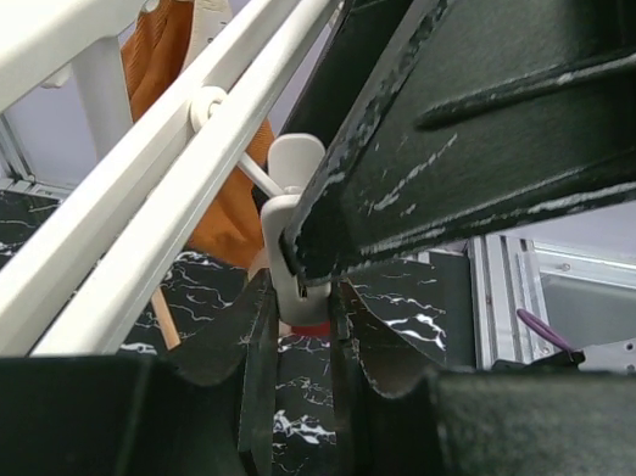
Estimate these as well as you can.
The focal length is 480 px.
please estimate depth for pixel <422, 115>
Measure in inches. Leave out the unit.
3.3
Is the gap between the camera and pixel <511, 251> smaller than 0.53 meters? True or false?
false
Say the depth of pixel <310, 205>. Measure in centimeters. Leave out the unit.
8.6
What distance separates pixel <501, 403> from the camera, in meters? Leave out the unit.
0.033
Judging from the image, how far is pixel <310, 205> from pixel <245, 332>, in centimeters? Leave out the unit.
2.8
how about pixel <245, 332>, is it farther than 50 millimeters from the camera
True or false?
true
